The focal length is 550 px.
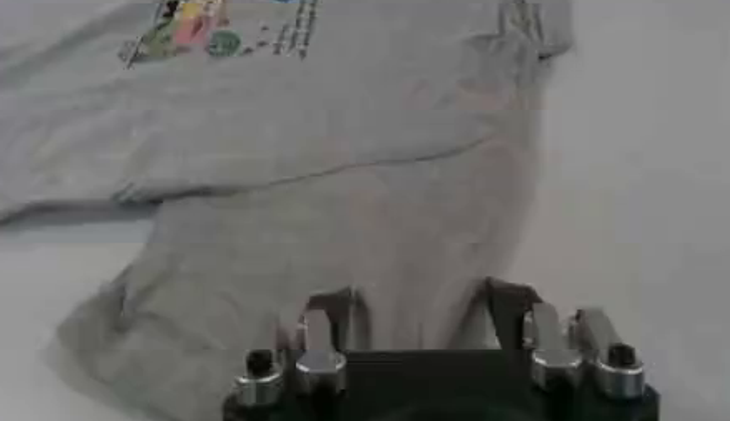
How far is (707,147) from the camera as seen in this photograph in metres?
0.25

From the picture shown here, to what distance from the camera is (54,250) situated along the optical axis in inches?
11.96

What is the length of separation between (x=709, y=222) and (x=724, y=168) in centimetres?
3.3

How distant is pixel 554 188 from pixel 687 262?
2.61 inches

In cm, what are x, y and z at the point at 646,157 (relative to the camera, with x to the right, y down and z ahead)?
(13.7, -2.6, 25.7)

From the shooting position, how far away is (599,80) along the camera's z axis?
0.30 meters

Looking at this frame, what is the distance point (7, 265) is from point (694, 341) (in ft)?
1.07

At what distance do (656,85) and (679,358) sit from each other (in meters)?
0.16

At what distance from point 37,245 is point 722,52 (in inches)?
15.38

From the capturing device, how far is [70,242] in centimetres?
30.6

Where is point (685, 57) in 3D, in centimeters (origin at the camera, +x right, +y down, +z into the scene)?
(18.2, -8.6, 29.3)

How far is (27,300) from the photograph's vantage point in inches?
11.20

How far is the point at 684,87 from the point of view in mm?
279

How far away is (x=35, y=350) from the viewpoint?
266 millimetres

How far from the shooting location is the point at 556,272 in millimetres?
228

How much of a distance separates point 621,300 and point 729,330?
3.9cm

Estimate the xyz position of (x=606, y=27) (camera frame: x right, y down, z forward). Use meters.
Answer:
(0.149, -0.113, 0.324)

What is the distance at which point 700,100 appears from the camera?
0.889 ft
